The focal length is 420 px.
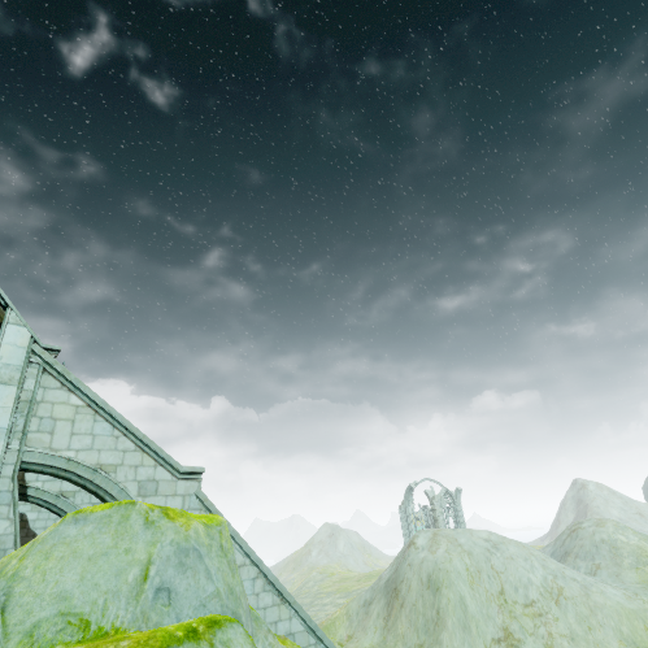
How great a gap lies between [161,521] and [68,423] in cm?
654

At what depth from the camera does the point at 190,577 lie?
5533mm

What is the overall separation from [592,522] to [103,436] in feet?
149

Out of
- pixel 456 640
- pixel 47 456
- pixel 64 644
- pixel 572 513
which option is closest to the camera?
pixel 64 644

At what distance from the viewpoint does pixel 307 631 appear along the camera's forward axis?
12326 millimetres

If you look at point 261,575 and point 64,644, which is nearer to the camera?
point 64,644

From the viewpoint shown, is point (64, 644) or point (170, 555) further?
point (170, 555)

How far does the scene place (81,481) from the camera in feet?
34.4

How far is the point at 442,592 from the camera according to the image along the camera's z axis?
103 ft

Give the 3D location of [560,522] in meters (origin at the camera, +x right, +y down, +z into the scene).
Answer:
(45.18, 38.03, 78.89)

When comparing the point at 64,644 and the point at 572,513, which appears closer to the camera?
the point at 64,644

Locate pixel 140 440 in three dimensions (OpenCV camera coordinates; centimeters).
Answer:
(-505, 324, 1158)

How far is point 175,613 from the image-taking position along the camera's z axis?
5157 millimetres

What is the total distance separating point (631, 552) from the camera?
34.9m

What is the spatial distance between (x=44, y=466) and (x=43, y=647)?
22.2 feet

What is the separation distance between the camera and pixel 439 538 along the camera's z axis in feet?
117

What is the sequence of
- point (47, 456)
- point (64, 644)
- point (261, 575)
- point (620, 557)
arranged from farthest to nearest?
point (620, 557), point (261, 575), point (47, 456), point (64, 644)

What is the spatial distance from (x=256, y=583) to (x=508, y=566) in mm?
28619

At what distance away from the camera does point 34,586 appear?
198 inches

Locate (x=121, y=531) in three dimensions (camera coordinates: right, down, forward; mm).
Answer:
(-2693, 2775, 5594)

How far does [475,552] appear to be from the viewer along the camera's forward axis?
33.4 meters

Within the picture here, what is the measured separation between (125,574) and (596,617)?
36.3 m

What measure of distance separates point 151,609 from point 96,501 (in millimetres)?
11573
